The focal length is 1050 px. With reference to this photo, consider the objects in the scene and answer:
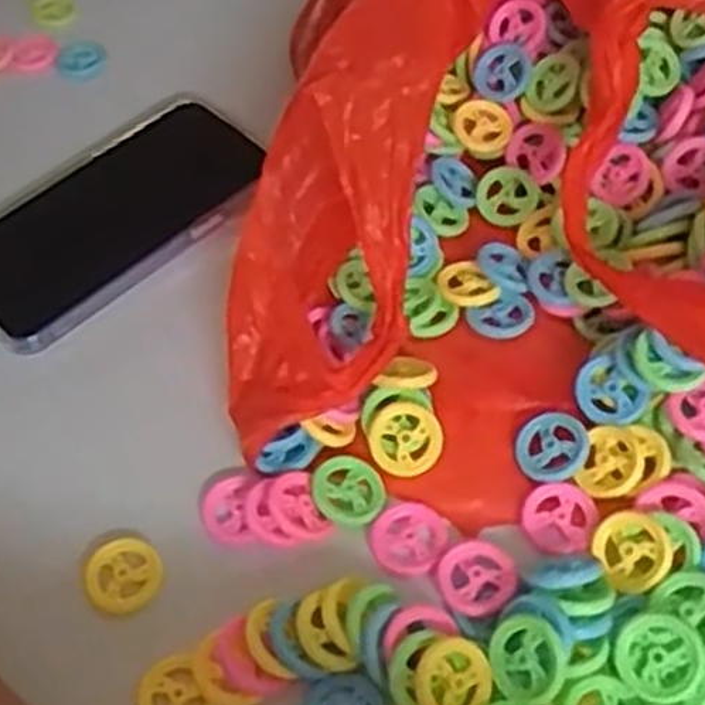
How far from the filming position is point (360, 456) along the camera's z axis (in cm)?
43.2

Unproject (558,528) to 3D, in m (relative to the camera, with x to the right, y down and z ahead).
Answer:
(0.079, 0.068, 0.408)

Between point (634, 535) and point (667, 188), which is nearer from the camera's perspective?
point (634, 535)

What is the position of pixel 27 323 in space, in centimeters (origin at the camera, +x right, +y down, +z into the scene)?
(-15.2, -1.4, 48.7)

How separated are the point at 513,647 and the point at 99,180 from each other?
311 millimetres

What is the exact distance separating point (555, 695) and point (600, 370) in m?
0.132

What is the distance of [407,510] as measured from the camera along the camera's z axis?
41.6 centimetres

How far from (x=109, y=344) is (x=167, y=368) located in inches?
1.14

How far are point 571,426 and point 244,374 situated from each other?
0.135 metres

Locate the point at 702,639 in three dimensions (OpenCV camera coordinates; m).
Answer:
(0.119, 0.097, 0.363)

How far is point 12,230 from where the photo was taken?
20.22 inches

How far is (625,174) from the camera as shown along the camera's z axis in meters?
0.482

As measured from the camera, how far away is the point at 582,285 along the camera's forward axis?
0.457m

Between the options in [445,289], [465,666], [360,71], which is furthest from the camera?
[445,289]

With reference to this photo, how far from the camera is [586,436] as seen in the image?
0.421 meters

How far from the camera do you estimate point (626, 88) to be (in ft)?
1.471

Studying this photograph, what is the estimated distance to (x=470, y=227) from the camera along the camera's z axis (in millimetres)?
498

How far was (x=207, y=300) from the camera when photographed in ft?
1.632

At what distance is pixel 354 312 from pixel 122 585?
0.150 meters

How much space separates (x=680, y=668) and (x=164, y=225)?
30.2 centimetres

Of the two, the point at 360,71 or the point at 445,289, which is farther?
the point at 445,289

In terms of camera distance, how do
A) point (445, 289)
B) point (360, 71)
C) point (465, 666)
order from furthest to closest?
point (445, 289) → point (360, 71) → point (465, 666)

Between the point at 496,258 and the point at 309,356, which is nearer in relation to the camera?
the point at 309,356
